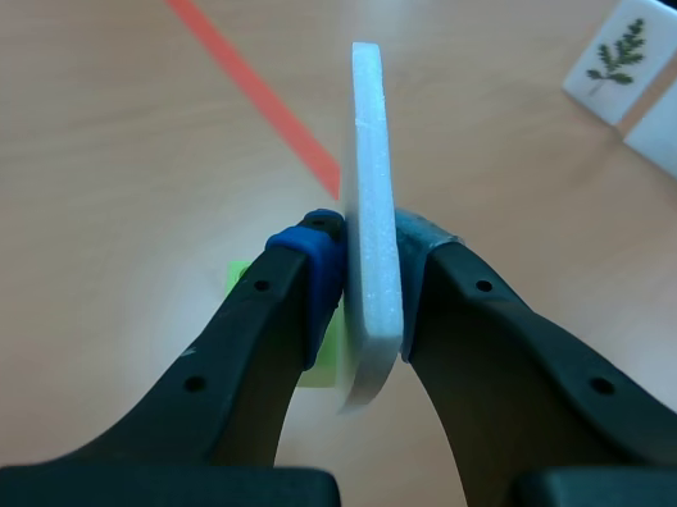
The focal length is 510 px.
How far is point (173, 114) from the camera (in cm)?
29.5
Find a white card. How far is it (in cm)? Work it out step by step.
Location: (643, 32)
Edge pixels: (598, 34), (656, 75)
Apparent span = sqrt((656 - 598)**2 + (75 - 34)**2) = 71 px
Actual span ~ 5.5 cm
Depth = focal length * actual span / apparent span = 510 * 5.5 / 71 = 39.5 cm
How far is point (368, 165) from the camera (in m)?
0.131
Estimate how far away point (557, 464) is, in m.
0.081
